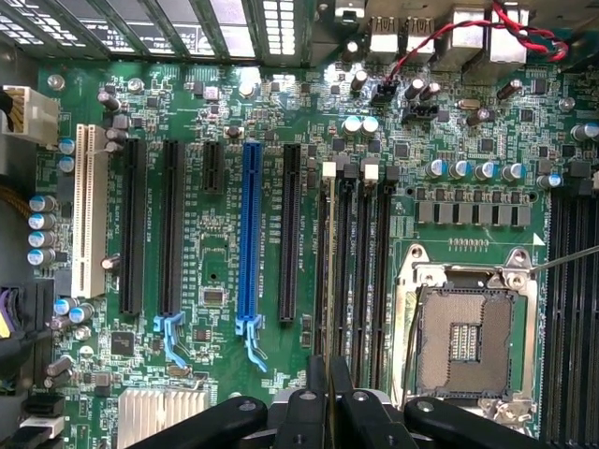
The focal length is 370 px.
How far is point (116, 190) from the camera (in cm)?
19.5
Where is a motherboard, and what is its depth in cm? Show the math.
Pixel: (240, 222)
Endpoints: (29, 255), (547, 257)
Apparent span = sqrt((547 - 29)**2 + (257 - 255)**2) = 518 px
True span ~ 27.3 cm
Distance from the camera = focal length * true span / apparent span = 370 * 27.3 / 518 = 19.5 cm
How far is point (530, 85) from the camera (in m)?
0.20
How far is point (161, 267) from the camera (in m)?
0.19
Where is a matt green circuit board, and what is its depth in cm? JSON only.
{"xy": [294, 107], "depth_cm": 19.7}
